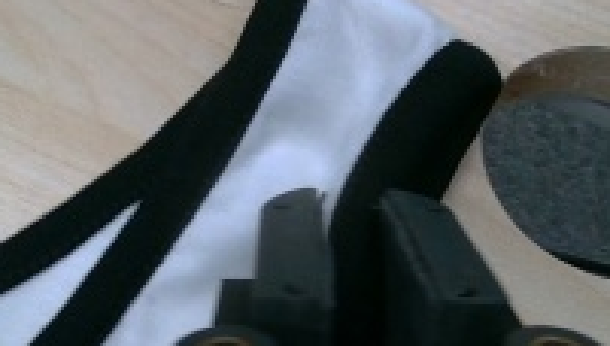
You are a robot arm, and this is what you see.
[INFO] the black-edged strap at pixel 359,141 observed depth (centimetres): 11.1
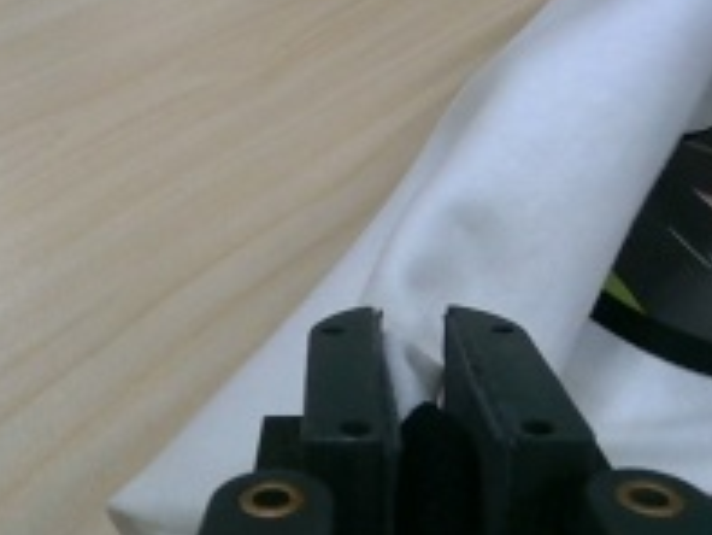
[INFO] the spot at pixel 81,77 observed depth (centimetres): 22.8
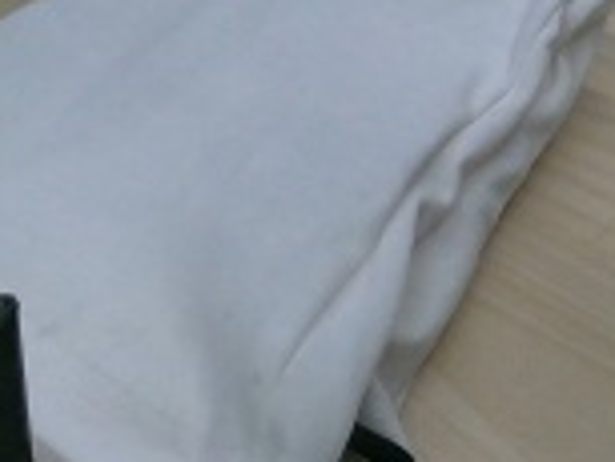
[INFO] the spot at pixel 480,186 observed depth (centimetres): 21.5
